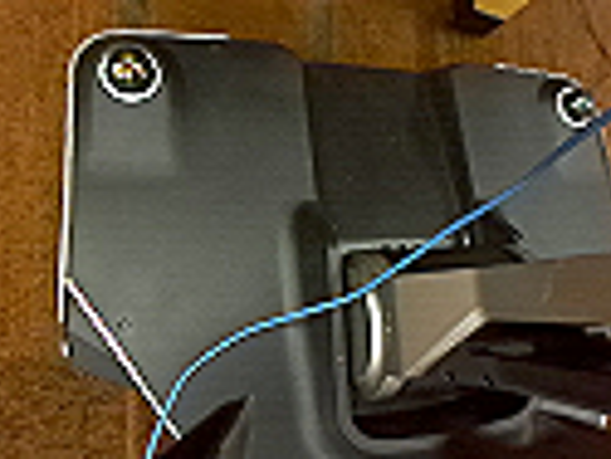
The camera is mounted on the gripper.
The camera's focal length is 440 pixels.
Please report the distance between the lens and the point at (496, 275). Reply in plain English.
Along the camera's viewing axis, the point at (496, 275) is 10.0 inches out.

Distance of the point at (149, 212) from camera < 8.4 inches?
no

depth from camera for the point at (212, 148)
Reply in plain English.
The picture puts the point at (212, 148) at a depth of 16.9 inches.

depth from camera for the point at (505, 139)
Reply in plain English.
The point at (505, 139) lies at roughly 21.1 inches from the camera.

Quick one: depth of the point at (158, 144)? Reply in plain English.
Seen from the camera, the point at (158, 144) lies at a depth of 16.5 inches.

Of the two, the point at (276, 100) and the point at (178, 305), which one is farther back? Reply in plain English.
Looking at the point at (276, 100) and the point at (178, 305), the one further back is the point at (276, 100).

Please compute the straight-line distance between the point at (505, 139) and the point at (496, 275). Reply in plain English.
The direct distance between the point at (505, 139) and the point at (496, 275) works out to 13.4 inches.

